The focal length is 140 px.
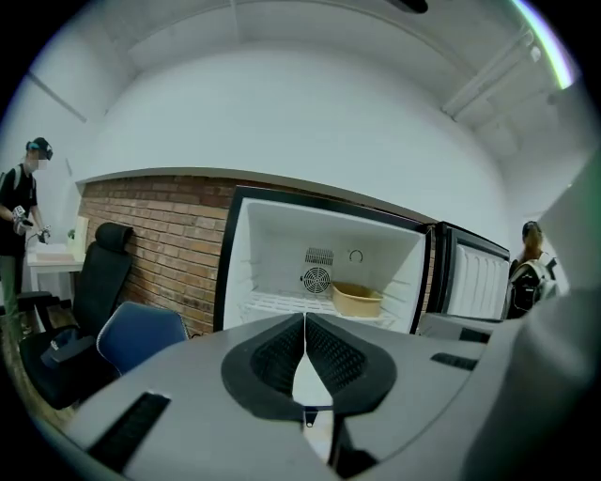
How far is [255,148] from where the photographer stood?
562 mm

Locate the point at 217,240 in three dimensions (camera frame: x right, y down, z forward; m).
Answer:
(-0.420, -0.003, 0.647)

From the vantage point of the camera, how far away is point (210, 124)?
55.2 centimetres

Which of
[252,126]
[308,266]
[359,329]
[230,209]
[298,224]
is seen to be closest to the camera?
[359,329]

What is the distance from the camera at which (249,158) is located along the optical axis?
0.557m

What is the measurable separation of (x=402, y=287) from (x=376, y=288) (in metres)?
0.111

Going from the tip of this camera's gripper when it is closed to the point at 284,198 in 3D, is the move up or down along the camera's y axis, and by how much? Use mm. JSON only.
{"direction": "up", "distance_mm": 130}

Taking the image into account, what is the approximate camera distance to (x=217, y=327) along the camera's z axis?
21.5 cm

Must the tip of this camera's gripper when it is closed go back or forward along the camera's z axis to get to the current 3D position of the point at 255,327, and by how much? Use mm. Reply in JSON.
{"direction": "back", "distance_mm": 29}

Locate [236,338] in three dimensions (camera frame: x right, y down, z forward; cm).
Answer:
(-3.5, 5.2, 6.3)

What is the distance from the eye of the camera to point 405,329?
0.808ft

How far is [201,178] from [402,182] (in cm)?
109.6

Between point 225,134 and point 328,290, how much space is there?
2.748ft

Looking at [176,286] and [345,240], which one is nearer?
[345,240]

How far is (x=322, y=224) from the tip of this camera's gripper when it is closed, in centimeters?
21.2

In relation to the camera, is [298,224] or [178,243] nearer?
[298,224]

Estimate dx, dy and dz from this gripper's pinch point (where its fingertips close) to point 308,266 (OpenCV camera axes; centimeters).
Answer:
(1.4, 2.7, 34.3)

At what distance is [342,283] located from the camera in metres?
0.450

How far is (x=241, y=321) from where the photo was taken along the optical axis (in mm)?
285

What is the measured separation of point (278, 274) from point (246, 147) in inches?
23.02

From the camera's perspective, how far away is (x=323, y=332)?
8.3cm

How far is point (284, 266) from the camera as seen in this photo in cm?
44.6

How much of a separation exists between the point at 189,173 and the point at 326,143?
2.339 feet

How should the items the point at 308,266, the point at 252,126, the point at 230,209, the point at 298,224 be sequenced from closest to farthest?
the point at 230,209, the point at 298,224, the point at 308,266, the point at 252,126

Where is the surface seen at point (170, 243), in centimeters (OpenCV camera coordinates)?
(-73.0, 1.2, 62.3)

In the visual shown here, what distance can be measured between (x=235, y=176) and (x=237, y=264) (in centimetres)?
53.3

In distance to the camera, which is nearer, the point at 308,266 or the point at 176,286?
the point at 308,266
